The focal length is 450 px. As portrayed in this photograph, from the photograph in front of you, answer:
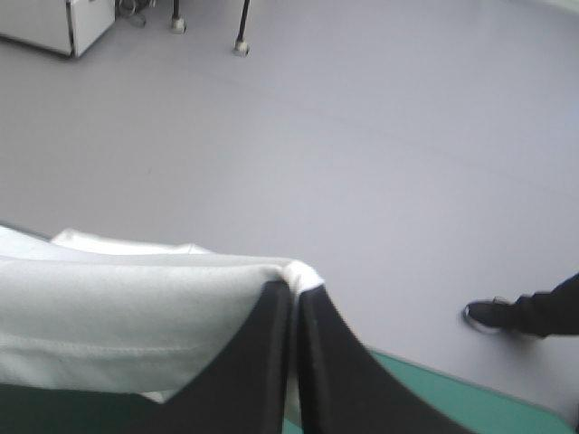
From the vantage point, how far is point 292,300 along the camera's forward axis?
0.106m

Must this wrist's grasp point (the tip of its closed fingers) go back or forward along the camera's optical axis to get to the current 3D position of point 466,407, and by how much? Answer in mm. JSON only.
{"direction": "forward", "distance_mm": 334}

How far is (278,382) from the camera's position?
7.5 centimetres

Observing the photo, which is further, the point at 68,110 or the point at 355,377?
the point at 68,110

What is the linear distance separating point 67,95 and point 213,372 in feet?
2.260

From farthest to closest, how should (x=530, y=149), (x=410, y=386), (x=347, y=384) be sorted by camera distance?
(x=530, y=149) > (x=410, y=386) > (x=347, y=384)

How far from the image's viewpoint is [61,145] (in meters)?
0.592

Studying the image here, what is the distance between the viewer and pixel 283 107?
2.550 ft

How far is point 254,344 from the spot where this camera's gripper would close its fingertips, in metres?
0.038

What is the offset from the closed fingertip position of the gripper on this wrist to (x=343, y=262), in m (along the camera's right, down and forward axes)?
(0.068, 0.052, 0.440)

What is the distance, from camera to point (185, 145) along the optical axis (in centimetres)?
64.8

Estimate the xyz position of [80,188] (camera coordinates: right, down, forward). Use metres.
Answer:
(-0.252, -0.009, 0.548)

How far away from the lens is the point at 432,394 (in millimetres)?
457

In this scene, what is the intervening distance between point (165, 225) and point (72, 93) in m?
0.287

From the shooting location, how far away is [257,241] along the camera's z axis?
0.553m

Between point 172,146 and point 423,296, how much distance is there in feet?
1.298

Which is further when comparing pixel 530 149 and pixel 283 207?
pixel 530 149

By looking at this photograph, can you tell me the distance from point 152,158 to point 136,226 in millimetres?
123

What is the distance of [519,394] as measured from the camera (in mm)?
491

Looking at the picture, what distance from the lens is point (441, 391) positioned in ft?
1.519

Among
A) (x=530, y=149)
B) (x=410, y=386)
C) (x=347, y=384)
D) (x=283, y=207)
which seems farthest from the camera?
(x=530, y=149)

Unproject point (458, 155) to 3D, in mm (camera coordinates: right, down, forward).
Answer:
(300, -71, 794)

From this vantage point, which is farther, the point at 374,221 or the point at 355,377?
the point at 374,221

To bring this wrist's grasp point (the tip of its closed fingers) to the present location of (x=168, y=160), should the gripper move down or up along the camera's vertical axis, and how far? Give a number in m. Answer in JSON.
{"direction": "up", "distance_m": 0.081}

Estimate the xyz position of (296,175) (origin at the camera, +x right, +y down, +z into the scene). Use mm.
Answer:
(12, -30, 658)

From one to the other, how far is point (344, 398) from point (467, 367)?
0.496m

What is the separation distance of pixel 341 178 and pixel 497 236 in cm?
24.4
